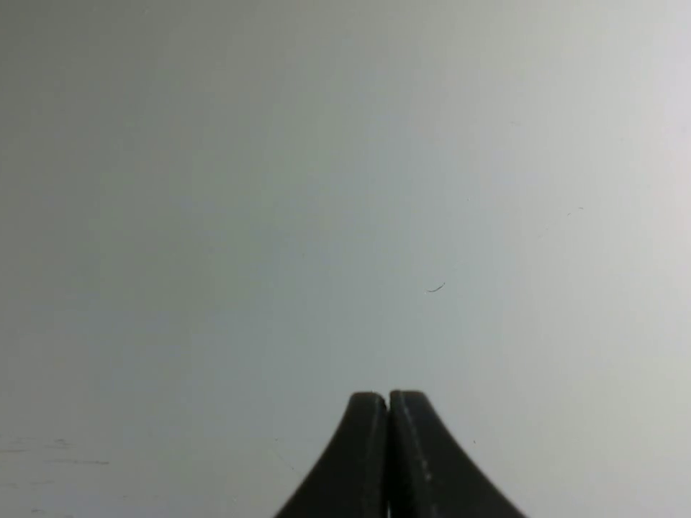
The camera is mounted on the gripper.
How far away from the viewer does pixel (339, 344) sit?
35.1 centimetres

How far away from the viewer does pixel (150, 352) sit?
35.1 centimetres

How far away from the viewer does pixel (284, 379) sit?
34.9 centimetres

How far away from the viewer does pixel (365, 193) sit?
36.1 centimetres

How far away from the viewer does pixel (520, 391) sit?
34.9 centimetres

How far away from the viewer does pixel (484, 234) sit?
35.9 centimetres

